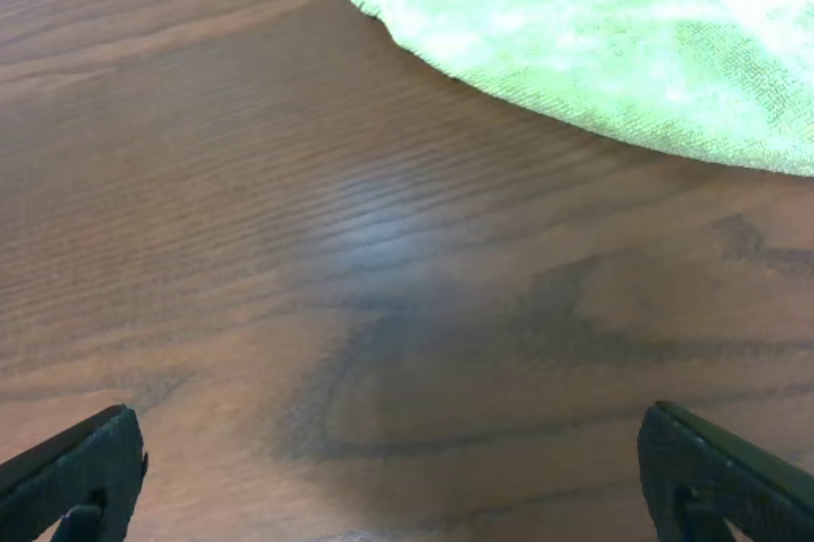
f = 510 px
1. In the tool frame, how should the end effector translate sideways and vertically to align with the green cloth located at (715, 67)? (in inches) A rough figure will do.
The gripper should go 5 in right and 2 in up.
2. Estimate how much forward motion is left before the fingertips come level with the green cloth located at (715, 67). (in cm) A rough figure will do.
Close to 12 cm.
